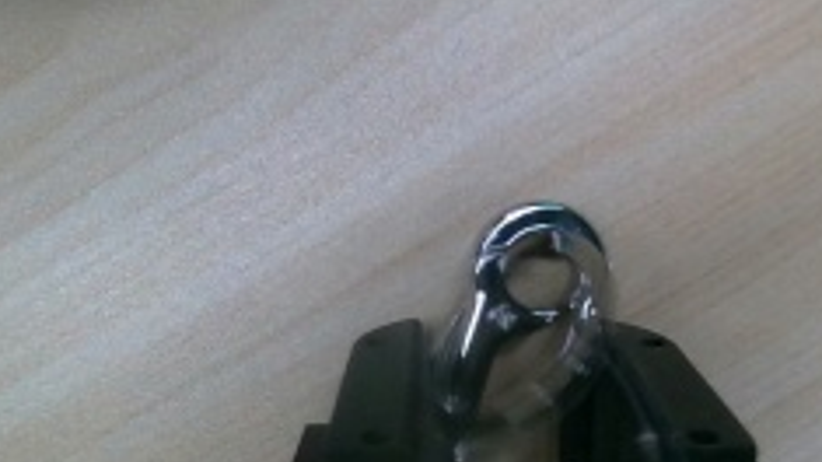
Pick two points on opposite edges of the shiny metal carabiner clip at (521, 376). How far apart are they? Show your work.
Physical size ≈ 1.9 cm
Edge pixels: (433, 363), (585, 386)
Size in pixels = √((585 - 433)² + (386 - 363)²) = 154 px
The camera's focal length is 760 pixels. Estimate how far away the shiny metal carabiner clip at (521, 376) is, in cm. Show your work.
Depth = focal length · physical size / size in pixels = 760 · 1.9 / 154 = 9.4 cm
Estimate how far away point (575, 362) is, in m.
0.092
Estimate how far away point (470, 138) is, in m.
0.109
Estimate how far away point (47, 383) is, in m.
0.110
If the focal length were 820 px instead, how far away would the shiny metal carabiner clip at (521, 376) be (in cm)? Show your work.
Depth = focal length · physical size / size in pixels = 820 · 1.9 / 154 = 10.1 cm
